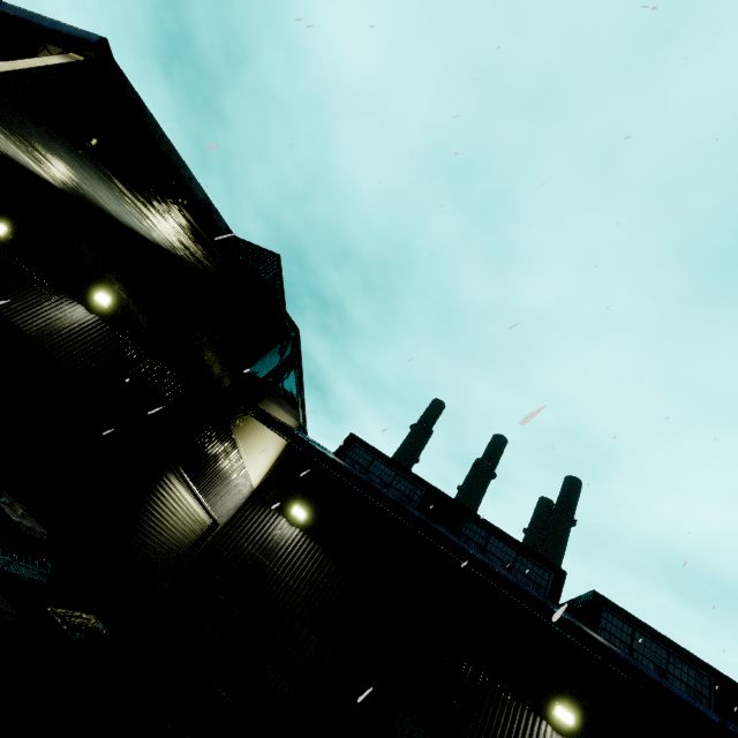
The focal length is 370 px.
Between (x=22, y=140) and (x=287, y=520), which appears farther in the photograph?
(x=287, y=520)

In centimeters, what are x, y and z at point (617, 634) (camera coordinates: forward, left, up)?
(1409, -949, -1015)

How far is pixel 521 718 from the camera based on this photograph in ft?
32.6

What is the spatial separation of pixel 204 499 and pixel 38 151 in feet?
31.4

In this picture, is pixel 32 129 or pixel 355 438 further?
pixel 355 438

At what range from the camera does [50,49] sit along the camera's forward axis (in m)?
4.10

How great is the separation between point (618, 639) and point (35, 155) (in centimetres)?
2427

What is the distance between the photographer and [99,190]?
8.62m

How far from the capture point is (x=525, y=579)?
1500cm

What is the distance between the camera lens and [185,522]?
1048 cm

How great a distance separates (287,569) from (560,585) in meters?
11.0

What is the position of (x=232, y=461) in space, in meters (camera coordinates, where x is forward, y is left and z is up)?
(10.68, 3.95, -2.69)

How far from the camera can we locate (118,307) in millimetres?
9836

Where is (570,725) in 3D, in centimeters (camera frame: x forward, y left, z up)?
(989, -539, -957)

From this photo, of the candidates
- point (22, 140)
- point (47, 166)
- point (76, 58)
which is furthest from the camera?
point (47, 166)

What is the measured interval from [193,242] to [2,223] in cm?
898

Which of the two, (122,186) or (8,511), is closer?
(8,511)

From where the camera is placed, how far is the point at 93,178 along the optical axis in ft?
26.0

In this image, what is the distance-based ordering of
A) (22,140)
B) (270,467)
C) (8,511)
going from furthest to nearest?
(270,467) > (22,140) > (8,511)

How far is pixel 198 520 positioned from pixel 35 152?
10.6 meters

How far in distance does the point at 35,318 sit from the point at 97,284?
1.71m

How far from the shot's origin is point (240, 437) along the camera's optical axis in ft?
34.1

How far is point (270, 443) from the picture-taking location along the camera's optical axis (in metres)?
12.3
